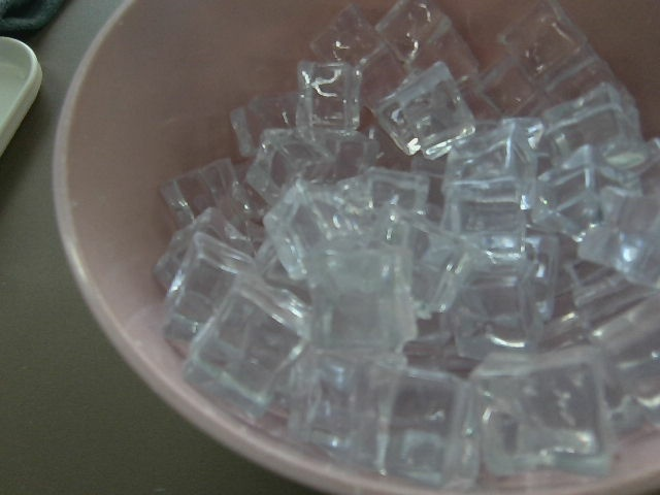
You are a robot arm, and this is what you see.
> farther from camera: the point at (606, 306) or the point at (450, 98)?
point at (450, 98)
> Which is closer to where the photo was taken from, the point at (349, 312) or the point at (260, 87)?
point at (349, 312)
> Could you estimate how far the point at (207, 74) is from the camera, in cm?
17.4
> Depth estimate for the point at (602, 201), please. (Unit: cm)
13.9
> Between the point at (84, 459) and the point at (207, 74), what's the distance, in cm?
15.2
